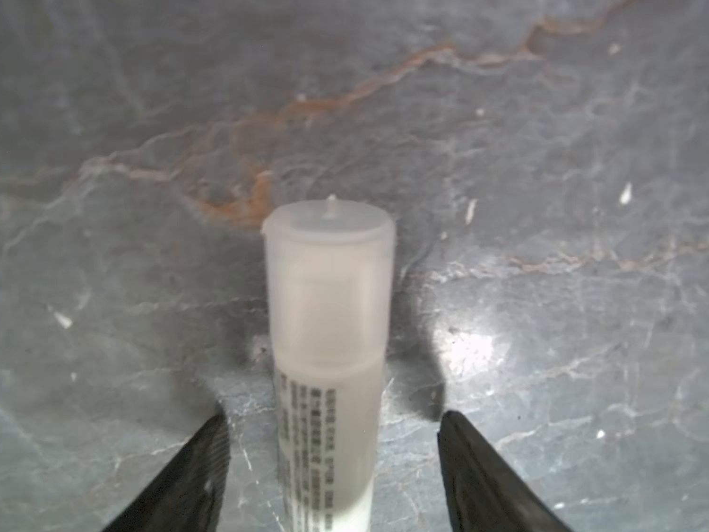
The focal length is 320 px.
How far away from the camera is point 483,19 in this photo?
0.063 metres

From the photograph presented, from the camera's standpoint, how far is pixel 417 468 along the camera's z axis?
0.112m

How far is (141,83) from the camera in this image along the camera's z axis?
59 mm

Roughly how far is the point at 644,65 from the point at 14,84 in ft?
0.427

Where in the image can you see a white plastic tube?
[328, 299]

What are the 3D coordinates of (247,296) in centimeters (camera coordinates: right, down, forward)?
(-2.8, 0.7, 8.0)

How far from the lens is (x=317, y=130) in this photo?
0.219 feet

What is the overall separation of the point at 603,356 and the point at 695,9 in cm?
8.3

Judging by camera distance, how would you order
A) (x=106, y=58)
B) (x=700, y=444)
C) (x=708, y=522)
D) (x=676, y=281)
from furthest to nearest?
(x=708, y=522), (x=700, y=444), (x=676, y=281), (x=106, y=58)

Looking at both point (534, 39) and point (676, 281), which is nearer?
point (534, 39)

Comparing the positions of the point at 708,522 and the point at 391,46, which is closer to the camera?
the point at 391,46

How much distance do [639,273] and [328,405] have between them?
0.091 metres

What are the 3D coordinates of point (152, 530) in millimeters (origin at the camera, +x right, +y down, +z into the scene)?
(-42, 51, 65)

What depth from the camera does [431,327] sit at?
0.090m

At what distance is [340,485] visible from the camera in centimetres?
7.6

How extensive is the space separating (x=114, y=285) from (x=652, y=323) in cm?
14.9

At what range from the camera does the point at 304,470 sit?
7.3 centimetres

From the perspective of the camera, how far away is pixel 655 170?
0.265 feet
